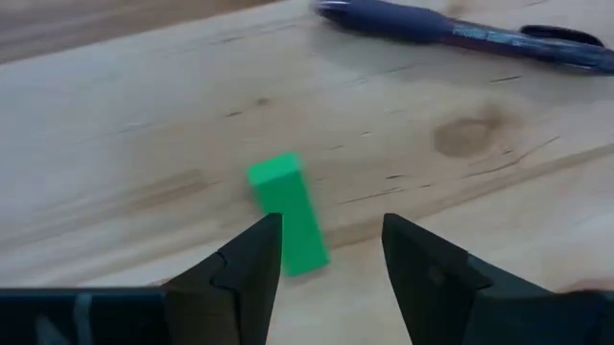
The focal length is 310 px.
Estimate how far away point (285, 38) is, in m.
0.107
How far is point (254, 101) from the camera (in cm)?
11.1
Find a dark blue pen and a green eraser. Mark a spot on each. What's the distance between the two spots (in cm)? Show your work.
Dark blue pen: pixel (559, 46), depth ≈ 11.8 cm
Green eraser: pixel (273, 175), depth ≈ 11.5 cm
Offset in the image plane ≈ 12.0 cm
Depth offset = 11.8 − 11.5 = 0.3 cm
Distance = √(offset in the image plane² + depth offset²) = √(12.0² + 0.3²) = 12.0 cm
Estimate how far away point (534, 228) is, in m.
0.151
